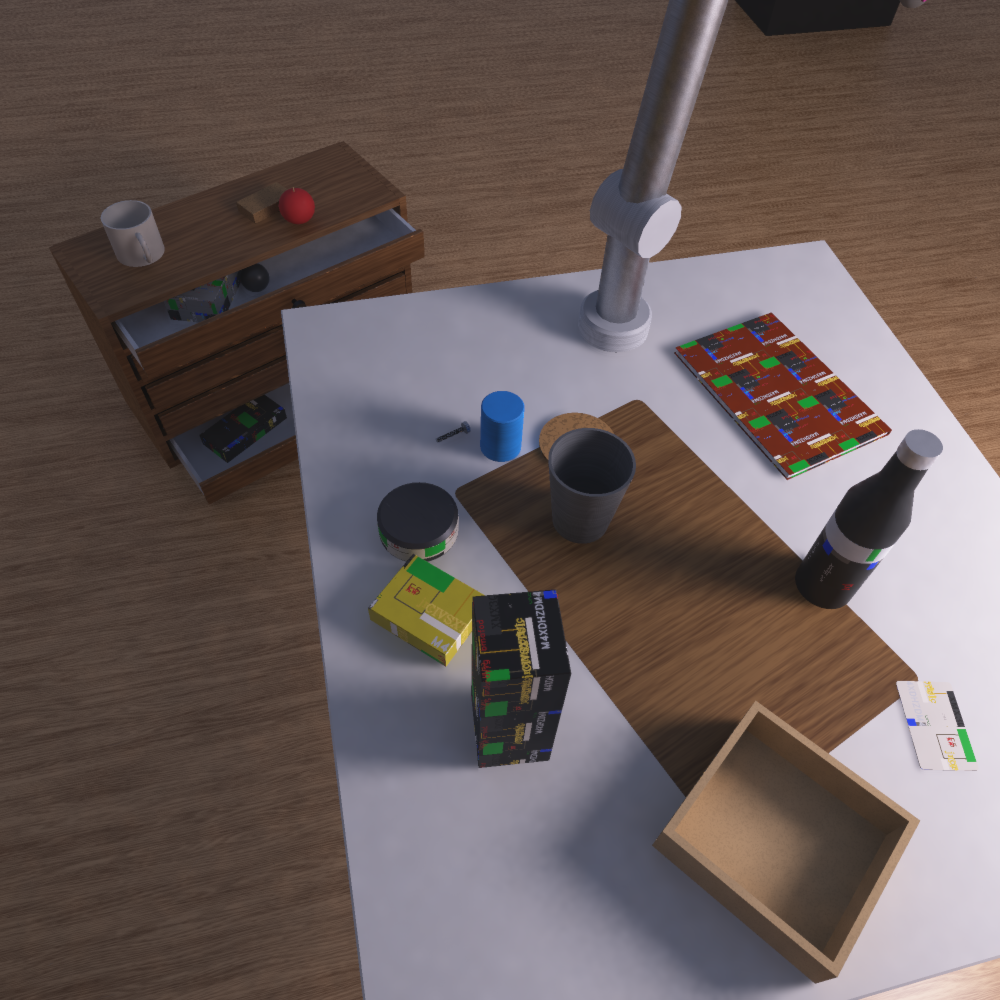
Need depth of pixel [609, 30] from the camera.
3.099 m
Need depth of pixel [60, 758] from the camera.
1.437 m
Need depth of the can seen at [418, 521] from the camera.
0.843 m
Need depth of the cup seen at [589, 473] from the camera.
0.877 m
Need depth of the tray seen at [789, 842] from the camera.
0.700 m
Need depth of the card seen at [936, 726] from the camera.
0.768 m
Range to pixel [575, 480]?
0.885 m
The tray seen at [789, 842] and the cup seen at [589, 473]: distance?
0.399 m
